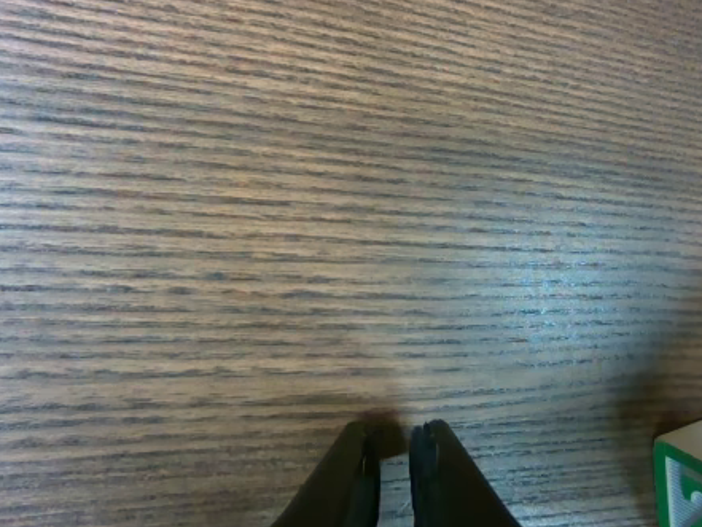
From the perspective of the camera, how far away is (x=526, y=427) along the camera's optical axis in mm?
108

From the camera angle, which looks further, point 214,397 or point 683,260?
point 683,260

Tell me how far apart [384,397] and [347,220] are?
35 millimetres

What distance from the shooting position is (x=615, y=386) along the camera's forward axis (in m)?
0.113

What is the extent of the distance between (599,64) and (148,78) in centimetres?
8.9

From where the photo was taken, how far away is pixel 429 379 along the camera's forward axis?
0.333 feet

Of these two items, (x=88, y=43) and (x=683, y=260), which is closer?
(x=88, y=43)

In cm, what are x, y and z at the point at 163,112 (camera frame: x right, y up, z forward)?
(-3.0, 2.5, 8.8)

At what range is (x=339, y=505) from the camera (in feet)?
0.209

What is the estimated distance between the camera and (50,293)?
86mm

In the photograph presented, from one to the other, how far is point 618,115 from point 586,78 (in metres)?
0.011

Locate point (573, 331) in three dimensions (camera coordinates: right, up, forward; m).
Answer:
(0.049, -0.015, 0.109)

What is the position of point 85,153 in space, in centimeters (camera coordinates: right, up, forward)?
(-4.2, 1.7, 8.6)

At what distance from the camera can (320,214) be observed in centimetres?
9.5

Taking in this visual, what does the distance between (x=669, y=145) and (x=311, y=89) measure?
0.083m

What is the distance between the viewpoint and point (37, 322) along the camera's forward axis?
0.281 ft

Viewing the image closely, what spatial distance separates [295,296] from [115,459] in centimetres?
4.0

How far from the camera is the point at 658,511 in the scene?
0.385 ft

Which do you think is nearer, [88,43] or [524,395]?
[88,43]

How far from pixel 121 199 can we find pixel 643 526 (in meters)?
0.134

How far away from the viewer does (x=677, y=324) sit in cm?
11.6
